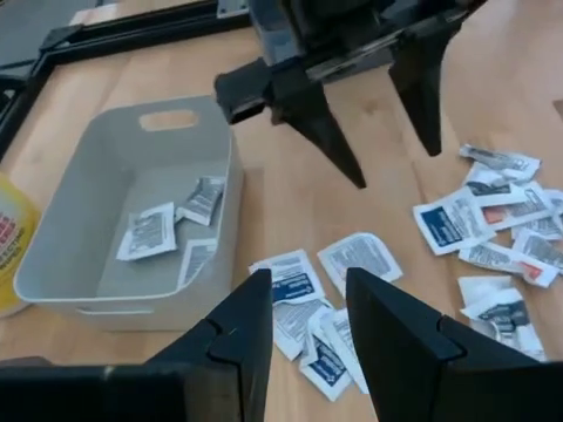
Q: position of the white packet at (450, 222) wrt camera, x right, y down, z forward, units meters?
A: (0.145, 0.006, 0.305)
